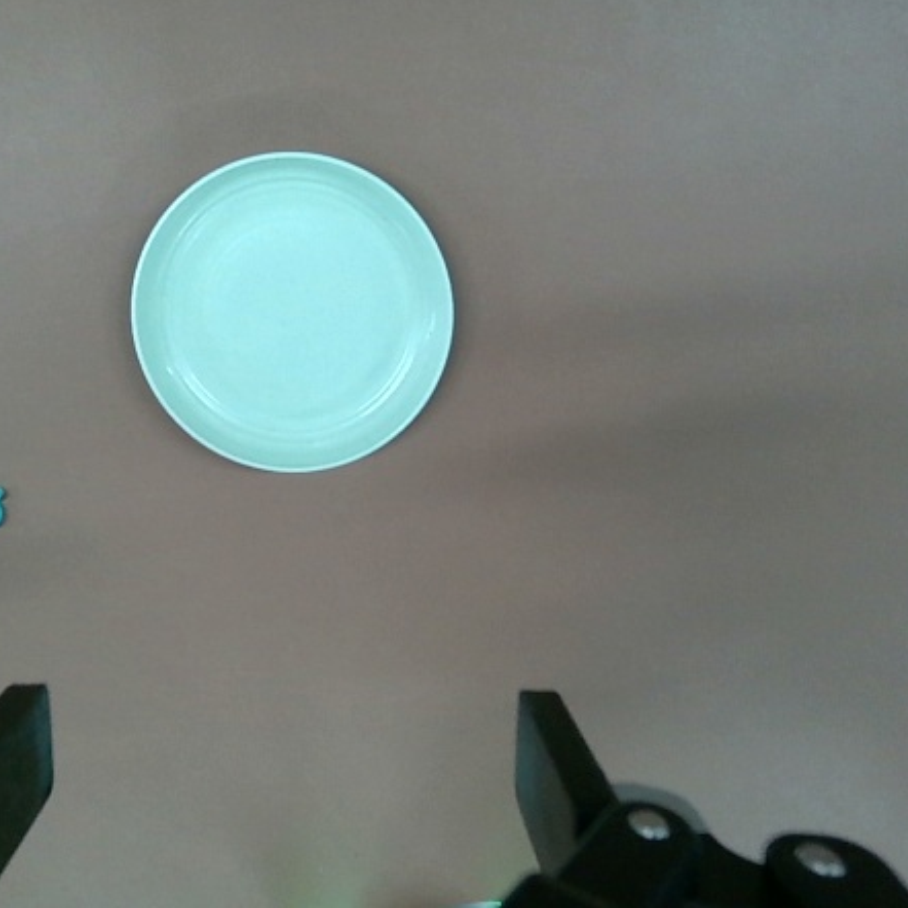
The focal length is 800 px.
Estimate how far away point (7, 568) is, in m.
0.56
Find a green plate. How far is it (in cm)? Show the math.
Position in the image: (292, 315)
Edge pixels: (132, 312), (455, 312)
Size in pixels = 455 − 132 = 323 px
Actual size ≈ 19.9 cm
Depth = focal length × actual size / size in pixels = 800 × 19.9 / 323 = 49.3 cm
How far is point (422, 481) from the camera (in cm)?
54.8
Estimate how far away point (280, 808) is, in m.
0.62
